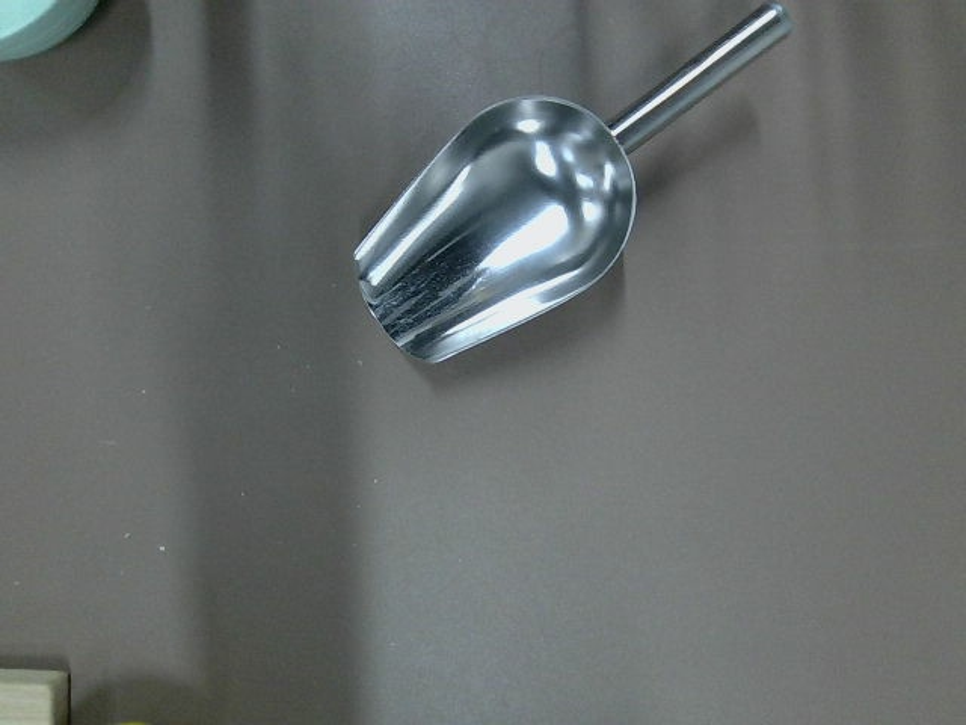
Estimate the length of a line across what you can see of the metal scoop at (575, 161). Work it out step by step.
Physical size ≈ 8.0 cm
Endpoints: (513, 100), (633, 219)
Size in the image = √((633 − 513)² + (219 − 100)²) = 169 px
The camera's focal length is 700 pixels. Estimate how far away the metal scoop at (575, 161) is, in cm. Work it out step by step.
Distance from the camera = focal length × physical size / size in the image = 700 × 8.0 / 169 = 33.1 cm
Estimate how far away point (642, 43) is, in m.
0.372
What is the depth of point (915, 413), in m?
0.373
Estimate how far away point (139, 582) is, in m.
0.370
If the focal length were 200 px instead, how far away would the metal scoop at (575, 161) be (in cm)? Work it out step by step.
Distance from the camera = focal length × physical size / size in the image = 200 × 8.0 / 169 = 9.5 cm
